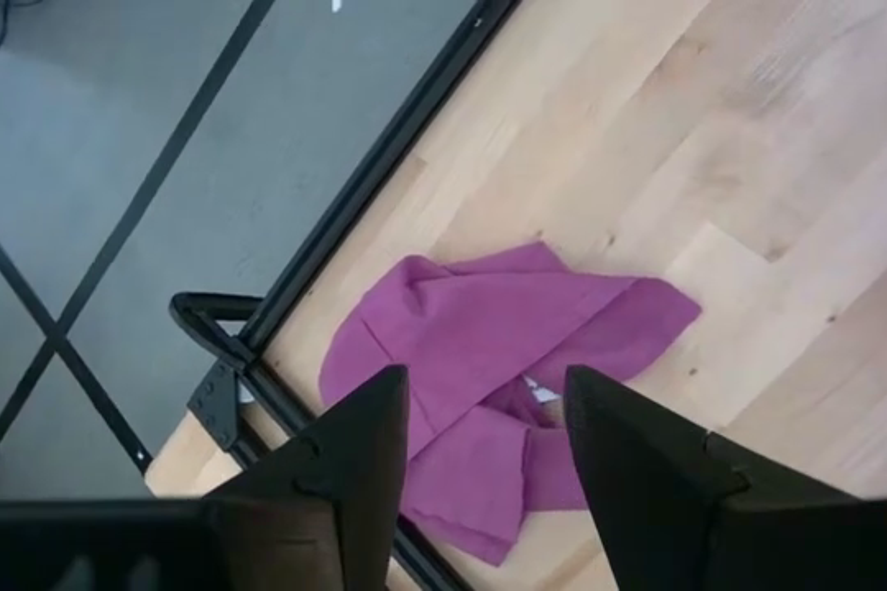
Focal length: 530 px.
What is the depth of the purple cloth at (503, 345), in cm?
38.6
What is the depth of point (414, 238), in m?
0.42
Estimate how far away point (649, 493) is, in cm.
7.2
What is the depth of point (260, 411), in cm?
45.7
